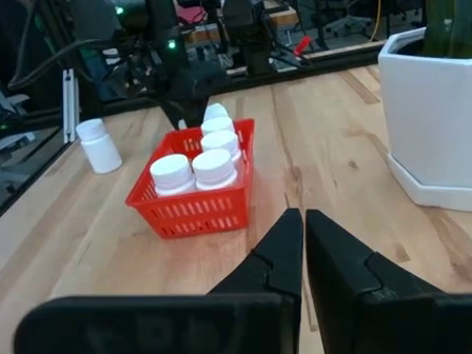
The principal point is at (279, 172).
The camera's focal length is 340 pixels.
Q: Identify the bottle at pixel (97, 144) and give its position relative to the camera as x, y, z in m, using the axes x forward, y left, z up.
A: (0.474, 0.251, 0.033)
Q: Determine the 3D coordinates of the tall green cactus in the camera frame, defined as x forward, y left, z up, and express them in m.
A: (0.244, -0.139, 0.117)
